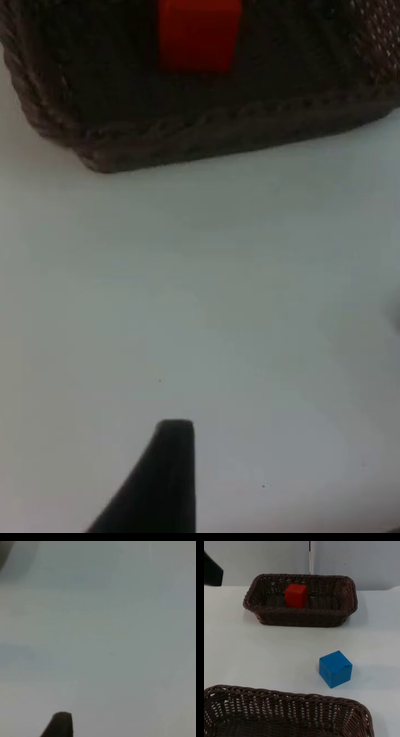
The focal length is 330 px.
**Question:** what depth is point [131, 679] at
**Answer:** 46.0 cm.

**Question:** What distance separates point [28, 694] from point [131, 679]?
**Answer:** 14.2 cm.

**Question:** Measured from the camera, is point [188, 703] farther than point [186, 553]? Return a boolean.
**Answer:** False

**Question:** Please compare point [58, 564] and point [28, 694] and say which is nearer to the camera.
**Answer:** Point [28, 694].

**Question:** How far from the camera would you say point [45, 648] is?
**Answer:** 49.5 cm.

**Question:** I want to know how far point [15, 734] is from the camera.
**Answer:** 40.4 cm.

